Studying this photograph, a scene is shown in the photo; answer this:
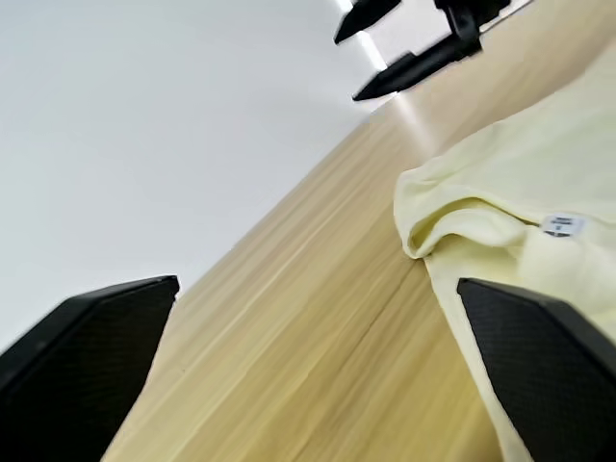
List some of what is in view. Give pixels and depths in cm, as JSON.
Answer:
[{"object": "T-shirt", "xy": [540, 183], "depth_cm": 19.9}]

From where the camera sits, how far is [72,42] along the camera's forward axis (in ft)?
1.64

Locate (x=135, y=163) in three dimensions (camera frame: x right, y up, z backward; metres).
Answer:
(-0.340, 0.164, -0.555)

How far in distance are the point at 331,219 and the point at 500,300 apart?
1.132 feet

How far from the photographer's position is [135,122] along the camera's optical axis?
0.55 m

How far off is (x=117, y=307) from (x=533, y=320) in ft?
0.31

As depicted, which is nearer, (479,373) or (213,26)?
(479,373)

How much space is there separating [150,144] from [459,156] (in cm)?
55.0

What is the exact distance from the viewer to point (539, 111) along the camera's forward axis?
25.8cm

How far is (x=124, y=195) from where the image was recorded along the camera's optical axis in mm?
554

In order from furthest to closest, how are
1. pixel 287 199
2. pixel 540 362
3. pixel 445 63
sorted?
pixel 287 199
pixel 445 63
pixel 540 362

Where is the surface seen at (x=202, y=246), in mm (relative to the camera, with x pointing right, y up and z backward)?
(-238, 6, -623)

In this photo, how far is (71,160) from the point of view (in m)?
0.51

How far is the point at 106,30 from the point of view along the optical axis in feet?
1.70

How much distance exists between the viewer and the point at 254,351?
10.82 inches

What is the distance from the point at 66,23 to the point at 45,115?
0.17m

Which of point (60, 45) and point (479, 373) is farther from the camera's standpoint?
point (60, 45)

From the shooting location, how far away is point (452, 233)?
7.82 inches
